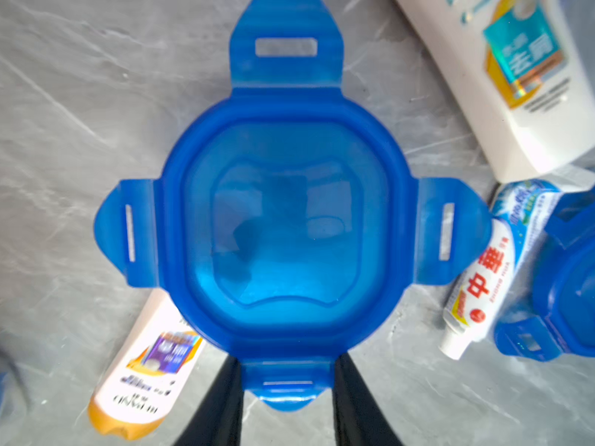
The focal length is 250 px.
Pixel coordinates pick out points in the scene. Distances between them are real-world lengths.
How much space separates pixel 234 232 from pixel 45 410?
0.665ft

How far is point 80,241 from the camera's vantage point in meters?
0.13

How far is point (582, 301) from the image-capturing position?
0.450ft

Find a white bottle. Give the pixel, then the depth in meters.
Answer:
[147, 370], 0.124 meters

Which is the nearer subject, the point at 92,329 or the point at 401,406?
the point at 92,329

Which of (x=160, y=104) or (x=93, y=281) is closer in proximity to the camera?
(x=160, y=104)

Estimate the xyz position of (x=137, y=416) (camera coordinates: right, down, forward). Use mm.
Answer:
(-87, 97, 134)

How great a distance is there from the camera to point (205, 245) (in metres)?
0.08

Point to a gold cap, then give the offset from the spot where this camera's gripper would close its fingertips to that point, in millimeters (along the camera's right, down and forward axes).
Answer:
(118, 426), offset (-94, 54, 38)

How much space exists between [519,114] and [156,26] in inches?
5.98

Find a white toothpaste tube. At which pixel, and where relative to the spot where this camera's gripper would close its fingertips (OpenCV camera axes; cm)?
[486,271], offset (9.6, -2.7, 3.1)

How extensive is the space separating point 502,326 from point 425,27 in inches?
5.98

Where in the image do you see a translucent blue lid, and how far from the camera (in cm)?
[286, 231], 8.0 cm

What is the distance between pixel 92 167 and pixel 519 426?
298 mm

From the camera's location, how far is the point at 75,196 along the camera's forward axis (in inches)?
4.89

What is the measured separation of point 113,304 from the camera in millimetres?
142

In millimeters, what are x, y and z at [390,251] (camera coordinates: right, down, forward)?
(30, 9, 84)

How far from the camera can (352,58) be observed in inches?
4.40

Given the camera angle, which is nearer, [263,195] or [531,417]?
[263,195]

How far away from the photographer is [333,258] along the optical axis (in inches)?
3.26

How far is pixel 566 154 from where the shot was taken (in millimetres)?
102
